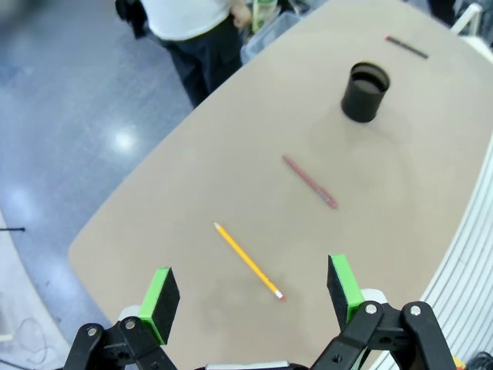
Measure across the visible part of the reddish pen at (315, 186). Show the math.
Real size ≈ 14.3 cm
Edge pixels: (284, 155), (337, 208)
Size in the image = sqrt((337 - 284)^2 + (208 - 155)^2) = 75 px
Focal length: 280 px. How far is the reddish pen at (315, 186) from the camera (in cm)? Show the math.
Distance from the camera = focal length * real size / size in the image = 280 * 14.3 / 75 = 53.4 cm
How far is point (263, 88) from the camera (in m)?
0.597
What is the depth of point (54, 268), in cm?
149.3
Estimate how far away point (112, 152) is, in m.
1.714
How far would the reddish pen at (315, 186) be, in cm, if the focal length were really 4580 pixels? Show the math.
Distance from the camera = focal length * real size / size in the image = 4580 * 14.3 / 75 = 873.3 cm
